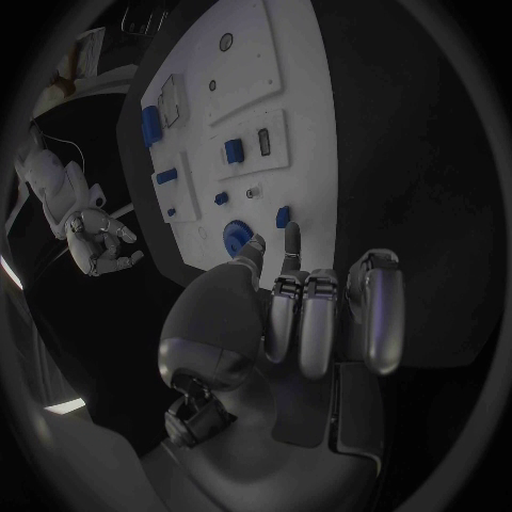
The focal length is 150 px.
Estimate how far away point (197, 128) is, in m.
0.19
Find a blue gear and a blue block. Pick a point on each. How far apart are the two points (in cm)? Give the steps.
Blue gear: at (237, 234), depth: about 22.7 cm
Blue block: at (234, 148), depth: about 15.2 cm
Difference across the image: about 7.3 cm
Depth difference = 22.7 - 15.2 = 7.5 cm
Distance = sqrt(difference across the image^2 + depth difference^2) = sqrt(7.3^2 + 7.5^2) = 10.5 cm
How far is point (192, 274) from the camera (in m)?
0.43
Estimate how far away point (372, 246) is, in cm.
14.5
